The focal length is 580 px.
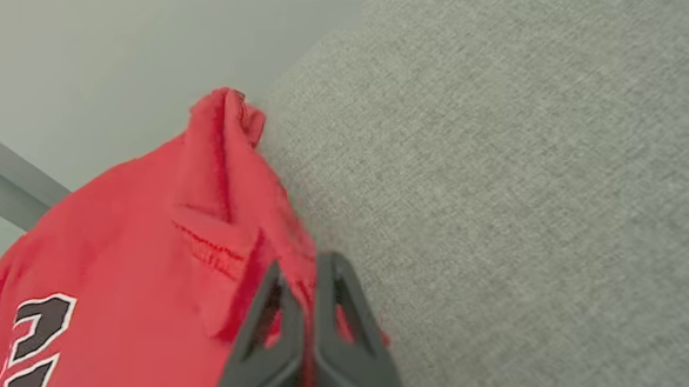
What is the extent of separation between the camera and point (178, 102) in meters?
0.60

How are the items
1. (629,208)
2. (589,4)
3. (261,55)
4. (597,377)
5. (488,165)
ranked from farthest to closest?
(261,55) > (589,4) > (488,165) > (629,208) > (597,377)

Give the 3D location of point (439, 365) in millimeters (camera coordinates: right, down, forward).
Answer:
(26, 48, 163)

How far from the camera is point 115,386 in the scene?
7.53 inches

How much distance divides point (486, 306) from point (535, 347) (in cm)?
1.9

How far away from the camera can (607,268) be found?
0.515 feet

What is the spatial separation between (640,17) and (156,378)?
0.661ft

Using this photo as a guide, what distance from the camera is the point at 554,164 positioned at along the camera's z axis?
0.19 m

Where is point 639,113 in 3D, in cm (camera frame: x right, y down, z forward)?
(8.7, -2.3, 18.3)

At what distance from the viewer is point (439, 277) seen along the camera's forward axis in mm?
181

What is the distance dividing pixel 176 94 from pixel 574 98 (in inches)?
18.89

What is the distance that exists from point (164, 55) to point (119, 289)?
39.0 centimetres

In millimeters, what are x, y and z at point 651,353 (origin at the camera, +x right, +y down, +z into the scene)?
(71, 37, 139)

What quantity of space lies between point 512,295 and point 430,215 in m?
0.04

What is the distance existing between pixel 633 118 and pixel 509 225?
4.8 cm

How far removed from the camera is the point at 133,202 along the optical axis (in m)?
0.30

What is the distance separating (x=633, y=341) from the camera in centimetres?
14.3

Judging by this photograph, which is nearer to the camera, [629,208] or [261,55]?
[629,208]

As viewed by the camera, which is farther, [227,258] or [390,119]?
[390,119]

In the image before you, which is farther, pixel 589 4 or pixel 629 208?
pixel 589 4

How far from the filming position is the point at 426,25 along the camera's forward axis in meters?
0.28

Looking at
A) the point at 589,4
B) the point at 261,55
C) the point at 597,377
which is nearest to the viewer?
the point at 597,377

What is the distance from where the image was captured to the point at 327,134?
0.26 metres
